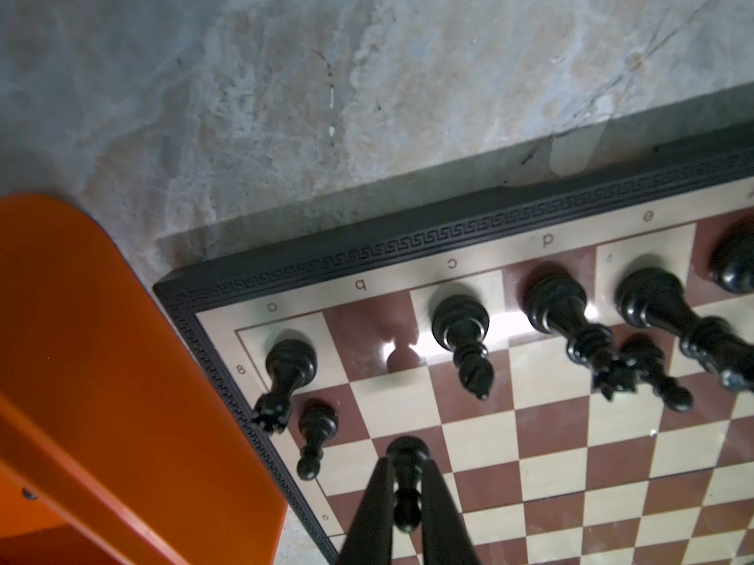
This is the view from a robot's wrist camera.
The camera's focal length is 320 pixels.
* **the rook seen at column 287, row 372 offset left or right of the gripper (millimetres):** left by 38
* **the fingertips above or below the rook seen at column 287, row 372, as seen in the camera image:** below
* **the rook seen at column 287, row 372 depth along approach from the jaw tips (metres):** 0.02
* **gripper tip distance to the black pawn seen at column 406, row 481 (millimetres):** 5
